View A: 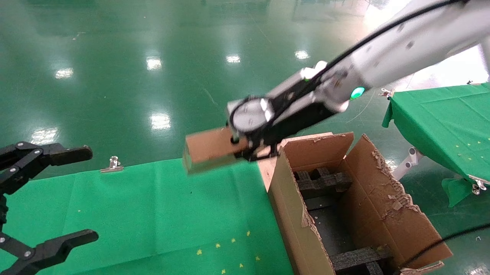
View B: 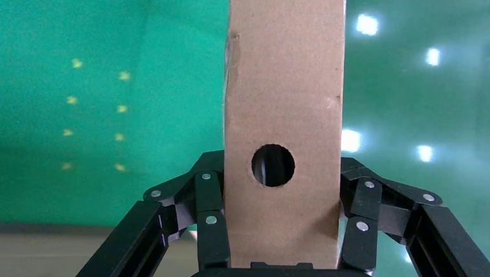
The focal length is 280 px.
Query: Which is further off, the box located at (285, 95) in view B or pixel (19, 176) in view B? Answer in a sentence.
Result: Of the box located at (285, 95) in view B and pixel (19, 176) in view B, the one with the larger depth is pixel (19, 176) in view B.
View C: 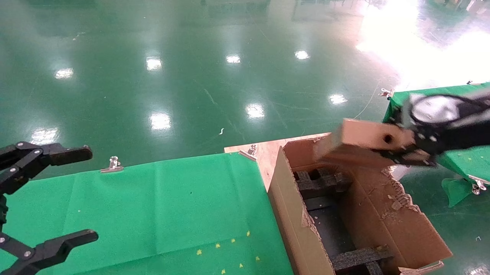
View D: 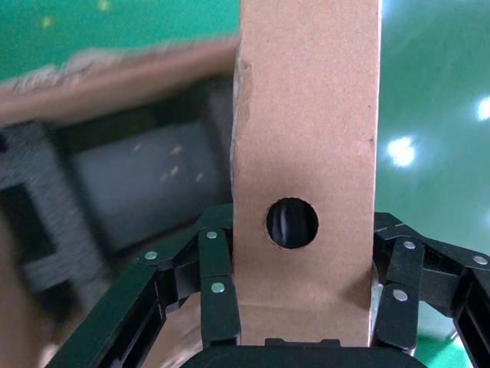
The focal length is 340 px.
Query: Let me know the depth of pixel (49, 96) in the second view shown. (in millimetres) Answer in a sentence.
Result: As far as I can tell, pixel (49, 96) in the second view shown is 413 mm from the camera.
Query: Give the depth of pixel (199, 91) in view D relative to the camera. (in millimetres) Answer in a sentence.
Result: The depth of pixel (199, 91) in view D is 496 mm.
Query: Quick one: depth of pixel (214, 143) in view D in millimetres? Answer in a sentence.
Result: The estimated depth of pixel (214, 143) in view D from the camera is 534 mm.
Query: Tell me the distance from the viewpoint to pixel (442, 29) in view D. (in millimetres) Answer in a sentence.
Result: The depth at pixel (442, 29) in view D is 628 mm.
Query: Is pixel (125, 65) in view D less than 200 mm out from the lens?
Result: no
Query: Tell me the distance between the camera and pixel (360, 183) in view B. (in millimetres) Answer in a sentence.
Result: Looking through the camera, pixel (360, 183) in view B is about 112 mm away.
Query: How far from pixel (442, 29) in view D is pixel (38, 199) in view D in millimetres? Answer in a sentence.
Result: The 3D distance between pixel (38, 199) in view D and pixel (442, 29) in view D comes to 747 mm.
